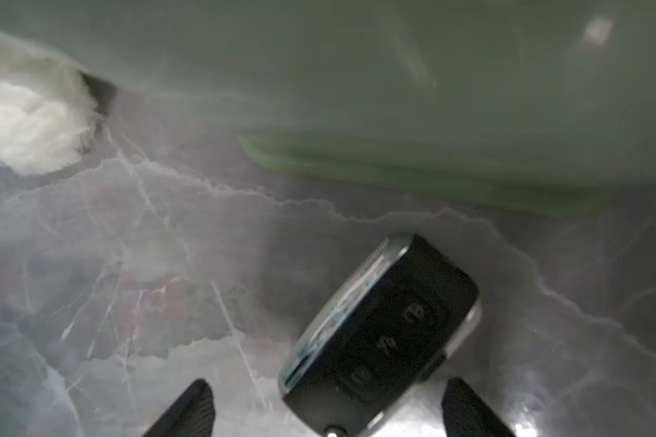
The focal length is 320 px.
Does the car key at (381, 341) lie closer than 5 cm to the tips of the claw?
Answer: yes
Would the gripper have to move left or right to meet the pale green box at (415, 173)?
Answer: My answer: right.
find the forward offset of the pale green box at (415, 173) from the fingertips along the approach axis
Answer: 3.3 cm or so.
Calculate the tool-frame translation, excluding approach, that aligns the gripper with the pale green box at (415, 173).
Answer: Shift 3.0 cm right and 5.3 cm up.
